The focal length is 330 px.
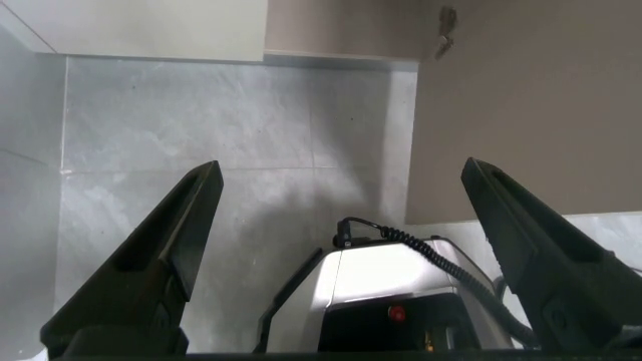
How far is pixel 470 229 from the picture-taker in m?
0.860

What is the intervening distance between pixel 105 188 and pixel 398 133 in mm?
666

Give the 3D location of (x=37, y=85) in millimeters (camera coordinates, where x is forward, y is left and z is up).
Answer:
(575, 508, 177)

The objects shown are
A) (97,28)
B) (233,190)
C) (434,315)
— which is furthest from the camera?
(233,190)

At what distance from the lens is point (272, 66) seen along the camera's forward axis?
74.4 cm

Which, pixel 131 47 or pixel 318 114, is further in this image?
pixel 318 114

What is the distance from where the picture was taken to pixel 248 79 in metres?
0.722

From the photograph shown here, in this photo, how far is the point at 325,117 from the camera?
757mm

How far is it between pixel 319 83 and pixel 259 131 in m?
0.181

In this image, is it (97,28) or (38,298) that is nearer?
(97,28)

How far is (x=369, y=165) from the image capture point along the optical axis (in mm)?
797

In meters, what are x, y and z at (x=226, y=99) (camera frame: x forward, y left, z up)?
(0.708, 0.207, 0.185)

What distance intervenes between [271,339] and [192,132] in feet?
1.451

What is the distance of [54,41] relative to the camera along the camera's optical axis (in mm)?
510

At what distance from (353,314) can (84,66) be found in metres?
0.719

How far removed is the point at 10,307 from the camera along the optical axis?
0.524 m

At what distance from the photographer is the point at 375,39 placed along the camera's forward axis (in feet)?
2.276

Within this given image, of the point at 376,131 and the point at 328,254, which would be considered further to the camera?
the point at 376,131

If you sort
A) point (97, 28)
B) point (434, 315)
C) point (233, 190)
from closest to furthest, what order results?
1. point (97, 28)
2. point (434, 315)
3. point (233, 190)

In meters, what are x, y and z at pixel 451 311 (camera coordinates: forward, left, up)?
(0.601, -0.243, -0.236)

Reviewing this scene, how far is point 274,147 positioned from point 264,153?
2.6 centimetres

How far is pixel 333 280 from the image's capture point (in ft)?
1.773

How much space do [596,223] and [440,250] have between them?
0.703 metres
